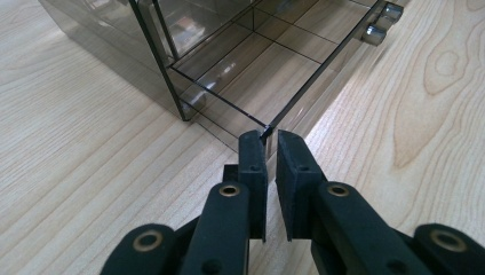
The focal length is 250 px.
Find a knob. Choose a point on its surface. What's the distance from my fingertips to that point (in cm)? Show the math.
Where the fingertips would meet: at (263, 153), depth ≈ 11.4 cm
Knob: at (374, 34), depth ≈ 15.9 cm
Forward = object depth - fingertip depth = 15.9 - 11.4 = 4.5 cm
Right of the fingertips ≈ 7.5 cm
Down from the fingertips ≈ -7.4 cm
Total distance = sqrt(forward^2 + right^2 + down^2) = sqrt(4.5^2 + 7.5^2 + (-7.4)^2) = 11.5 cm
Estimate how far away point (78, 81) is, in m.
0.160
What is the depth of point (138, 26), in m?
0.087
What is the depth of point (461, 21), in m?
0.178
